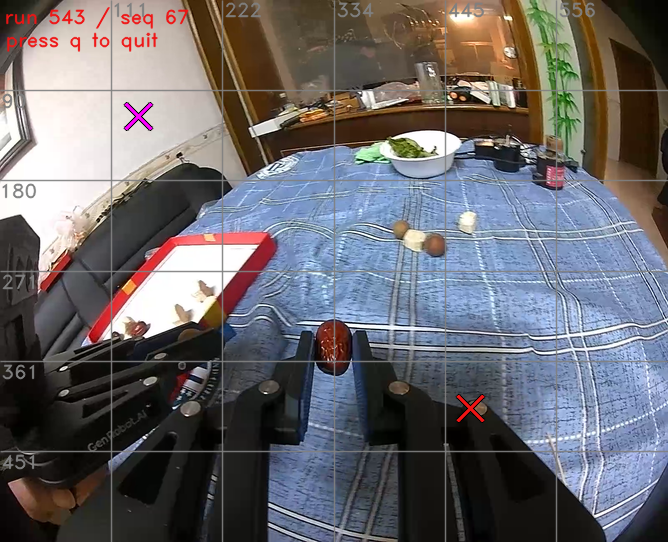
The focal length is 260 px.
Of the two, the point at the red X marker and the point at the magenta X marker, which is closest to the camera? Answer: The point at the red X marker.
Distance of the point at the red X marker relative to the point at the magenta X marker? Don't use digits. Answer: One hundred sixty-two centimetres.
